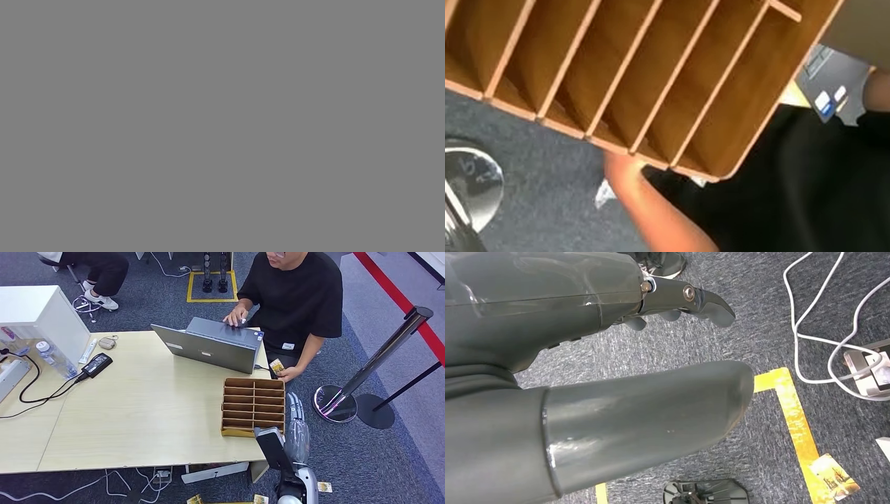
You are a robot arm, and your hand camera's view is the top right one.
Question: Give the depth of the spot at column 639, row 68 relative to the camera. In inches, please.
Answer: About 10 inches

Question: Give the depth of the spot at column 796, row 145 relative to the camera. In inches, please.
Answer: About 33 inches

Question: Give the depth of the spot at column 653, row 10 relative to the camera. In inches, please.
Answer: About 9 inches

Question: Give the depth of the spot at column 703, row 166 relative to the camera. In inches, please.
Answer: About 12 inches

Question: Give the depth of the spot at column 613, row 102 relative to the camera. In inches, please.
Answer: About 10 inches

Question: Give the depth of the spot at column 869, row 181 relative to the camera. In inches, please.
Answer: About 29 inches

